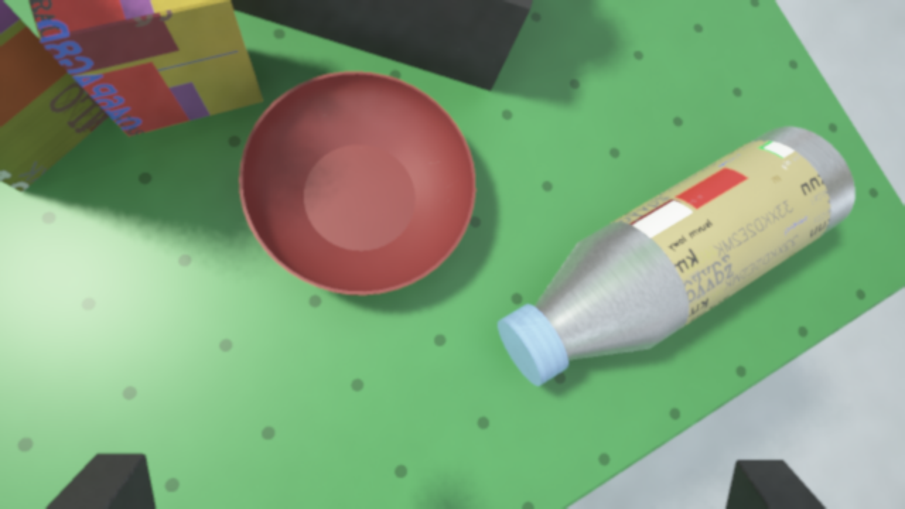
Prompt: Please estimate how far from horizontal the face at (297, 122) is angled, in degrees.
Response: 47

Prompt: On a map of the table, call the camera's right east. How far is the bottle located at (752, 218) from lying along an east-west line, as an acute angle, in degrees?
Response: 31

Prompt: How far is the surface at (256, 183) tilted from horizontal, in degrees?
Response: 56

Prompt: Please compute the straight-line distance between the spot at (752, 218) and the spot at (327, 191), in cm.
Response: 17.7

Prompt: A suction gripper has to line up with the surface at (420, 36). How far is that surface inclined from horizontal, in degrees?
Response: 90

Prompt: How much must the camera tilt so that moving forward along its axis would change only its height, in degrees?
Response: 15

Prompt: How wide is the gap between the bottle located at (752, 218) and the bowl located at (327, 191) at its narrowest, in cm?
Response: 3.3

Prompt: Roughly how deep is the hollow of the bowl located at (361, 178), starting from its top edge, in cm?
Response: 2.5

